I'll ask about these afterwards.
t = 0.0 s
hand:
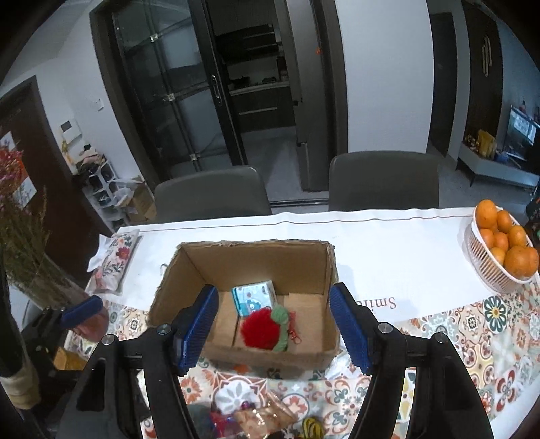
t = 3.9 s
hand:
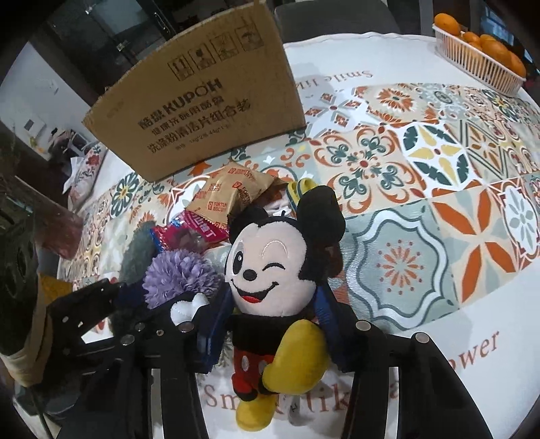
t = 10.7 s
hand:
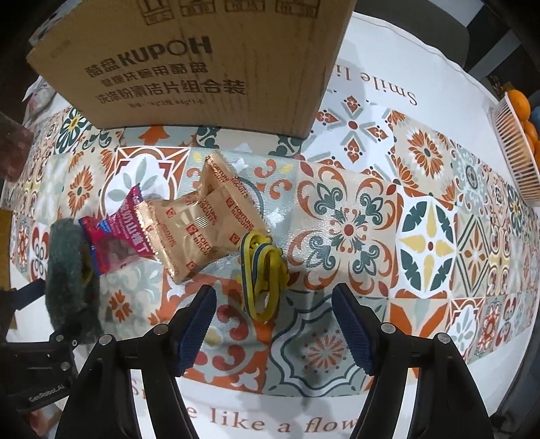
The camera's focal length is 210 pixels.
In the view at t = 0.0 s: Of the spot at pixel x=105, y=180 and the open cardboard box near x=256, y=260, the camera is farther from the spot at pixel x=105, y=180.
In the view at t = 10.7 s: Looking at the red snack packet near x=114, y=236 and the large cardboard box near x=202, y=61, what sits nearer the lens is the large cardboard box.
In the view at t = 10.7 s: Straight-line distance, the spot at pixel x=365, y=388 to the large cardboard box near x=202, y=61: 28.1 cm.
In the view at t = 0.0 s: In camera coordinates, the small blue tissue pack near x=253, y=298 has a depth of 33.3 cm.
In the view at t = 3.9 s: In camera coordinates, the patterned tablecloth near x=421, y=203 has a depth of 14.8 cm.
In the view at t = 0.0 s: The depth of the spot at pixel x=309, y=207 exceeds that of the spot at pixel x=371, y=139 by 58.1 cm.
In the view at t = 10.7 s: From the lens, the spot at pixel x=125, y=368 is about 5.7 cm away.
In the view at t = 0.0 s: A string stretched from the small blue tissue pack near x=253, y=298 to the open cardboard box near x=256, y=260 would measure 7.0 cm.
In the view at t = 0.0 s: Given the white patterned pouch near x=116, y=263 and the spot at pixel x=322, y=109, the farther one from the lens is the spot at pixel x=322, y=109.
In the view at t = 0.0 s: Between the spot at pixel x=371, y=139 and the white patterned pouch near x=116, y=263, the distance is 142.0 cm.
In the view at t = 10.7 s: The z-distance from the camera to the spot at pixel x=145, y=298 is 14.6 cm.
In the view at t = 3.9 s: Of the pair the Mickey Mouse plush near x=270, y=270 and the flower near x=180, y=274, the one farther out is the flower.
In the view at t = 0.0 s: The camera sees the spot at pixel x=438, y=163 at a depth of 184.6 cm.
